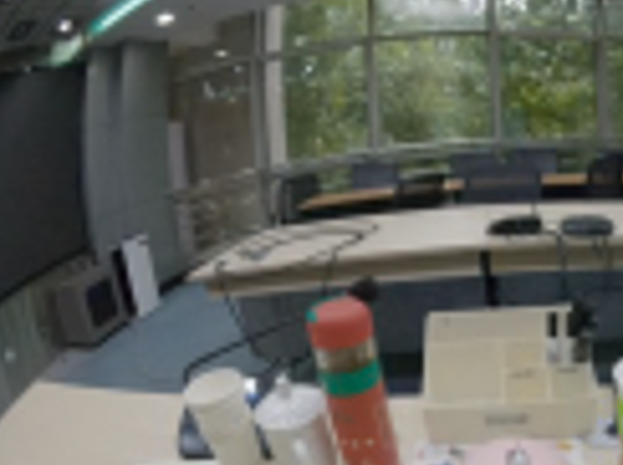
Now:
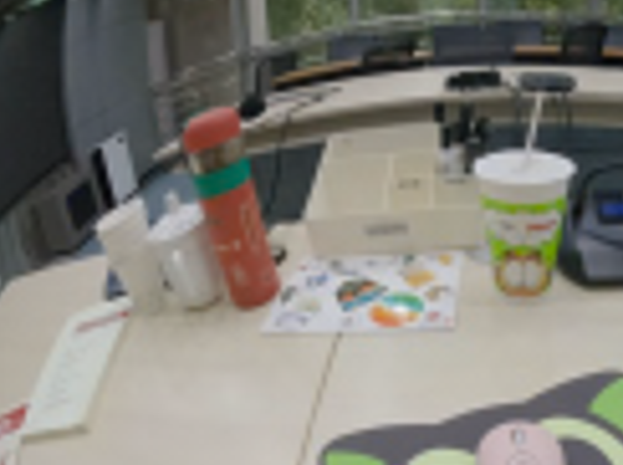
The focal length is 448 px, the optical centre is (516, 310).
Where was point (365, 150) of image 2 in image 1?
[469, 334]
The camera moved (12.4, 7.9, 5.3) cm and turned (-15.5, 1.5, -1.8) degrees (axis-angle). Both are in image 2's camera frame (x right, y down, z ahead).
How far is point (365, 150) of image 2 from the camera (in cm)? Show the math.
Match in image 1: (469, 334)
Lens distortion: too large to triangulate
Estimated depth ≈ 55.6 cm
